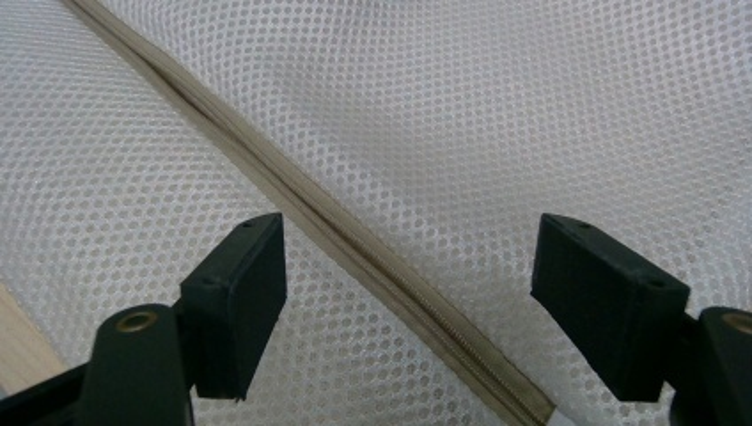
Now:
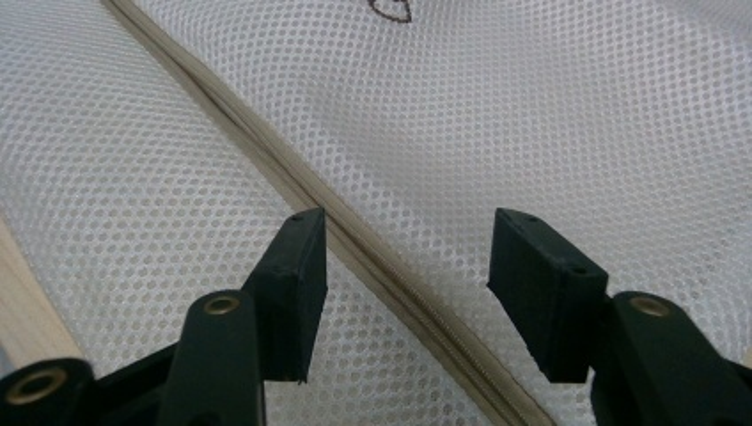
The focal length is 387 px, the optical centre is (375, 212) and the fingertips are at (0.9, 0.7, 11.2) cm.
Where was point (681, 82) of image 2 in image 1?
[673, 33]
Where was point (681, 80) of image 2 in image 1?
[673, 31]
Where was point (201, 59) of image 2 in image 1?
[162, 48]
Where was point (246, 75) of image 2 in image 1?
[209, 61]
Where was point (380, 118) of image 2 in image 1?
[355, 96]
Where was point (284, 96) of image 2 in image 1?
[251, 80]
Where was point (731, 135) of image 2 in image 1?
[727, 87]
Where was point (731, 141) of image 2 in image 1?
[727, 92]
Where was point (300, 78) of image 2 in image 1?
[266, 60]
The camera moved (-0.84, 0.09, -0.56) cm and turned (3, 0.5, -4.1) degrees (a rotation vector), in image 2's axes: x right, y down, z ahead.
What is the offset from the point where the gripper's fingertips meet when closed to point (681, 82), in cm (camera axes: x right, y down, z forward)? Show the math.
Match in image 1: (673, 33)
Lens distortion: small
With the camera's turn undone = (673, 33) rotated by (-3, -0.5, 4.1) degrees = (672, 79)
Parallax in x = 672 - 681 = -9 px, too small to triangulate
Depth by eye ≈ 16.5 cm
Right of the camera ≈ 13.2 cm
Down from the camera ≈ -5.6 cm
From the fingertips = (right, down, depth) - fingertips = (13.2, -5.6, 16.5) - (0.9, 0.7, 11.2) = (12.3, -6.3, 5.3) cm
Would closing now pinch that exact spot? no
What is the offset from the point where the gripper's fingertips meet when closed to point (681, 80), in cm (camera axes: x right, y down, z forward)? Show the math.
Match in image 1: (673, 31)
Lens distortion: small
With the camera's turn undone = (673, 31) rotated by (-3, -0.5, 4.1) degrees = (673, 77)
Parallax in x = 673 - 681 = -8 px, too small to triangulate
Depth by eye ≈ 16.5 cm
Right of the camera ≈ 13.2 cm
Down from the camera ≈ -5.7 cm
From the fingertips = (right, down, depth) - fingertips = (13.2, -5.7, 16.5) - (0.9, 0.7, 11.2) = (12.3, -6.4, 5.3) cm
Would closing now pinch that exact spot? no
